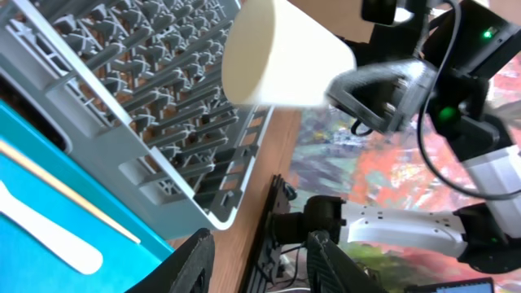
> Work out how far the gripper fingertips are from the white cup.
4.5 in
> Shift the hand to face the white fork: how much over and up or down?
left by 7.1 in, then down by 4.5 in
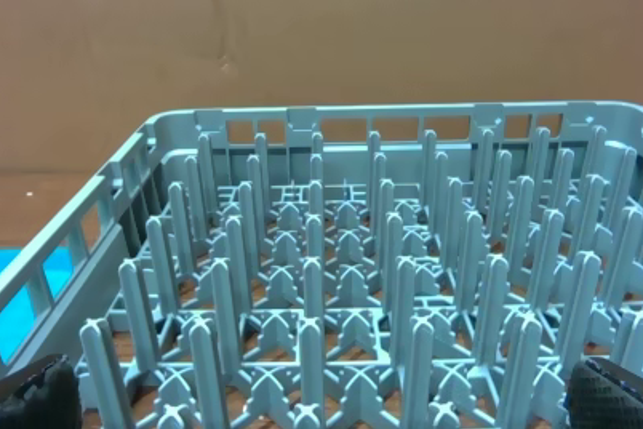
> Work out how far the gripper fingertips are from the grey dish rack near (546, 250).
11.7 in
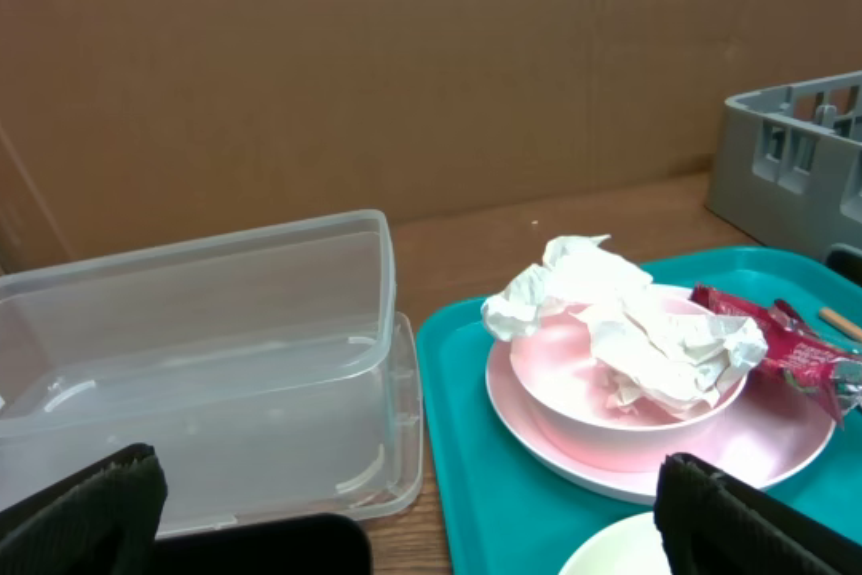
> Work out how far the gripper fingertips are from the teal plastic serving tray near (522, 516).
7.6 in
